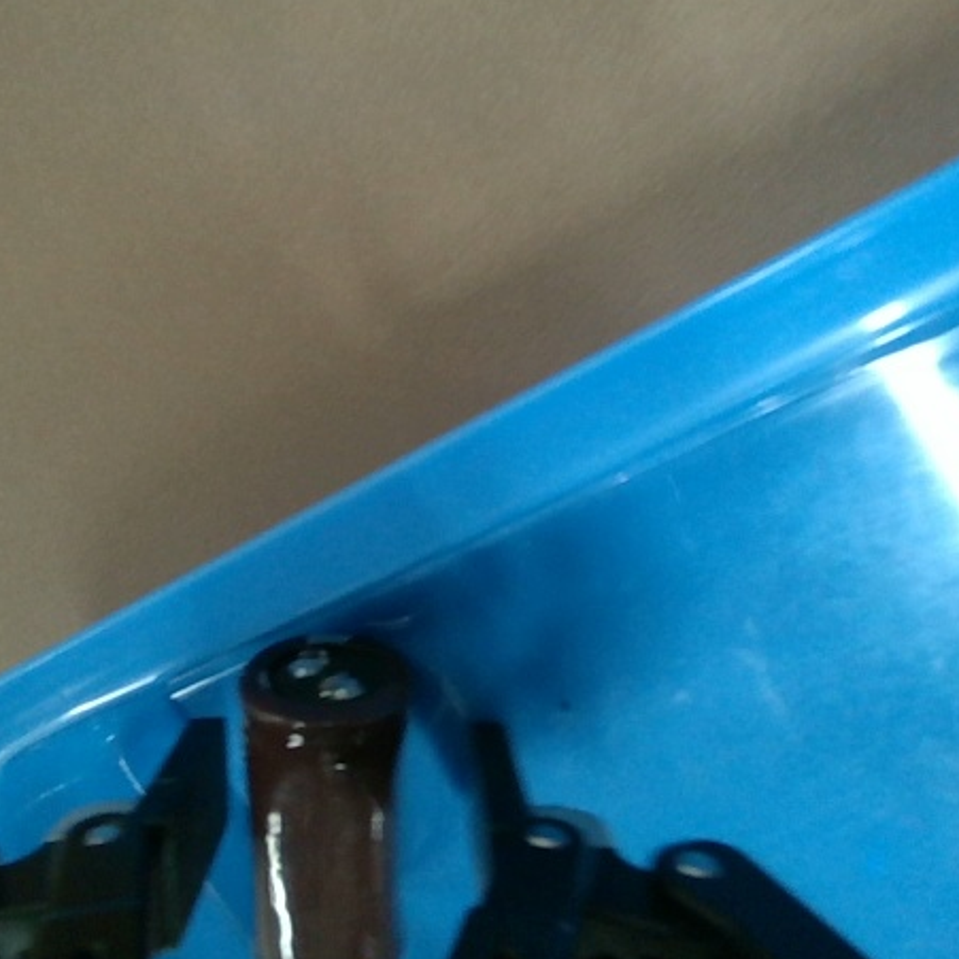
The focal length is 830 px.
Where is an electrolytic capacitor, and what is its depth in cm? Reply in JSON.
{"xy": [324, 815], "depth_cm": 13.1}
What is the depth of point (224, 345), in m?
0.145
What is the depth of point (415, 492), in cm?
10.9
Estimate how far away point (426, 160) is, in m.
0.127
